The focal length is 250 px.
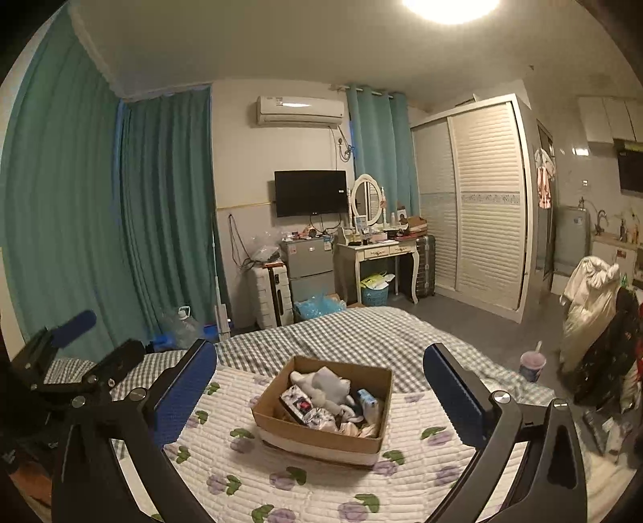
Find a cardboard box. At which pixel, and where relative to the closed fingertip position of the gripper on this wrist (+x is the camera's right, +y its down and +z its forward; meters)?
(313, 436), offset (-0.012, 0.222, 0.194)

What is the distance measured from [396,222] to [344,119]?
1.27 m

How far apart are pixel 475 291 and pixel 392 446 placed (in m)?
2.34

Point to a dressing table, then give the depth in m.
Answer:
(377, 253), 2.253 m

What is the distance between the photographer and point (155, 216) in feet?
6.08

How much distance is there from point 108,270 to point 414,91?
369.1cm

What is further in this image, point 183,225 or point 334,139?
point 334,139

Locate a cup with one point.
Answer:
(532,365)

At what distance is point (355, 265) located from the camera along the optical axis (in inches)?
86.69

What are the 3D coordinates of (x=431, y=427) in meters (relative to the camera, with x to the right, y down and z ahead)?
(0.218, 0.309, 0.380)

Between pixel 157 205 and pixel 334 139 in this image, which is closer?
pixel 157 205

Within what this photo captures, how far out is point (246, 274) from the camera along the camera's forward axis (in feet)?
7.36

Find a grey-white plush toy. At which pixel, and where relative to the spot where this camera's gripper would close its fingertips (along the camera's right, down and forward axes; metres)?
(325, 384), offset (0.008, 0.182, 0.312)

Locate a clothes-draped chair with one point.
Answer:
[590, 305]

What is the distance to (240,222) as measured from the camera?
2146 millimetres

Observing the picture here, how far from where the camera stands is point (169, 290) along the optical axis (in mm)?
2013

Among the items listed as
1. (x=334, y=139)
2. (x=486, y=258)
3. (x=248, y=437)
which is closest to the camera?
(x=248, y=437)

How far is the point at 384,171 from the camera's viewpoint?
256.0 centimetres

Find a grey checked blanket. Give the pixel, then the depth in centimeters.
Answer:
(361, 329), 77.8 centimeters

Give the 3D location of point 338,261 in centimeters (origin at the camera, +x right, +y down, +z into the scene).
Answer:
(17.3, -7.9, 237.1)

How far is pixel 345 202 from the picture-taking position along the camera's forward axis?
96.16 inches

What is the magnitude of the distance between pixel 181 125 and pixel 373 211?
7.086 ft

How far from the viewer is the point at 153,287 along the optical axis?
192.9cm
